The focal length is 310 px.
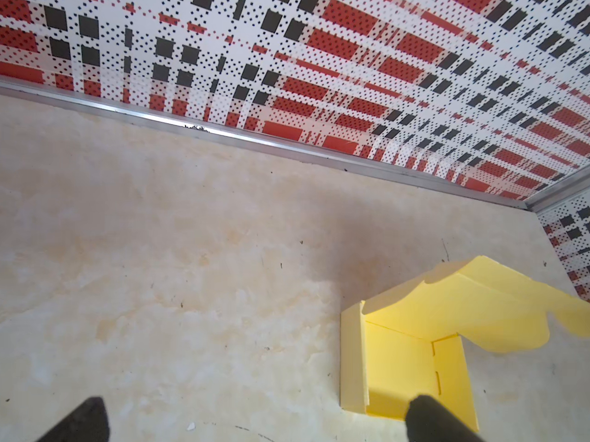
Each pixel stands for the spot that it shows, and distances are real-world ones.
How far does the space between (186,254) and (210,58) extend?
0.765ft

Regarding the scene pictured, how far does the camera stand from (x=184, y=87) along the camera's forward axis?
1.372 ft

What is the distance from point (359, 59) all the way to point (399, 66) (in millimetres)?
62

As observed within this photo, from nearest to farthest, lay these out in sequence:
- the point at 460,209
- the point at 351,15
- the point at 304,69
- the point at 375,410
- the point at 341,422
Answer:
the point at 341,422 → the point at 375,410 → the point at 351,15 → the point at 304,69 → the point at 460,209

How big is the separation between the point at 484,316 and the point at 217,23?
16.60 inches

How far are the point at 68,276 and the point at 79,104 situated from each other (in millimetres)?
208

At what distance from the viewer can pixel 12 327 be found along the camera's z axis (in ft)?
0.742

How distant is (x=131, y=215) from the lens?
31.9cm

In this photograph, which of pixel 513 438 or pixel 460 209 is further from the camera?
pixel 460 209

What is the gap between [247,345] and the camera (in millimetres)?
317

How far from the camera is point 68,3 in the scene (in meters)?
0.303

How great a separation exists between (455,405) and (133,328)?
1.234 feet

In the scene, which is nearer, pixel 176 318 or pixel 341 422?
pixel 176 318

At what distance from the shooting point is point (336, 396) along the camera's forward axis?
0.340 m

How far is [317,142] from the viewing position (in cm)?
55.9

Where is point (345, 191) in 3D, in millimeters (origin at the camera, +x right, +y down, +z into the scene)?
(75, -42, 505)

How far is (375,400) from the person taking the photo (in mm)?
360

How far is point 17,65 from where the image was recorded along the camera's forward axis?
1.101ft

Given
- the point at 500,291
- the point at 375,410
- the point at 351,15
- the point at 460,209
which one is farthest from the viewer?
the point at 460,209

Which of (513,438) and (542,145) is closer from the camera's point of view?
(513,438)

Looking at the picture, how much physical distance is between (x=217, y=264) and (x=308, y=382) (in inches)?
6.10

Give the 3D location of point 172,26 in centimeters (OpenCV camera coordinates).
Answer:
(-14.0, -20.4, 34.8)

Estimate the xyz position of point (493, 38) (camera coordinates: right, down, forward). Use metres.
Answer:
(0.255, -0.222, 0.455)
